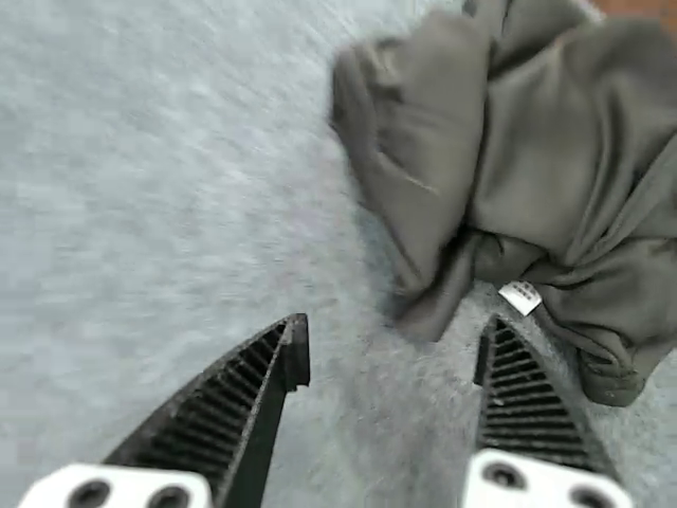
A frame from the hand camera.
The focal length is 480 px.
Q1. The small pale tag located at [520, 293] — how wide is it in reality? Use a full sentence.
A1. The small pale tag located at [520, 293] has a width of 1.1 cm.

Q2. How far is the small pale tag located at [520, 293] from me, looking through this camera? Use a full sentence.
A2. The distance between the lens and the small pale tag located at [520, 293] is 15.6 cm.

